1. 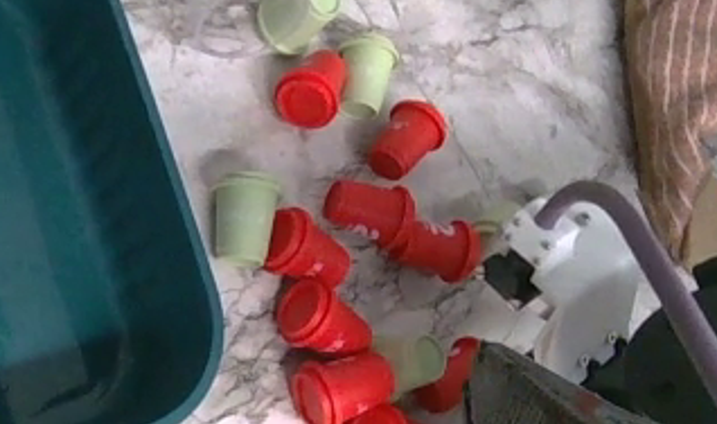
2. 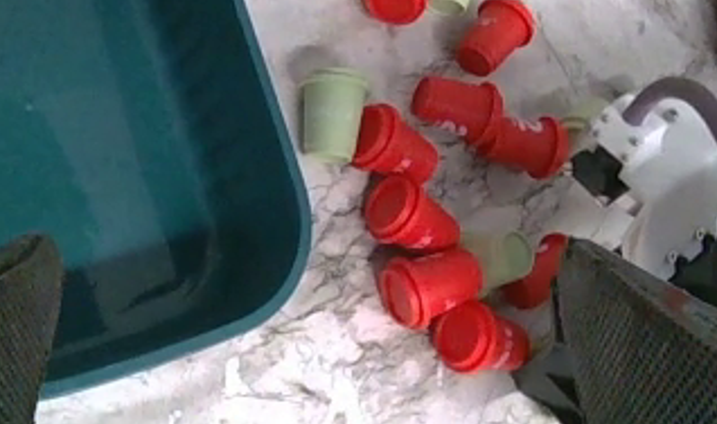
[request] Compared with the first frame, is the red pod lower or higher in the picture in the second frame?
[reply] higher
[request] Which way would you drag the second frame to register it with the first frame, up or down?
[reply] down
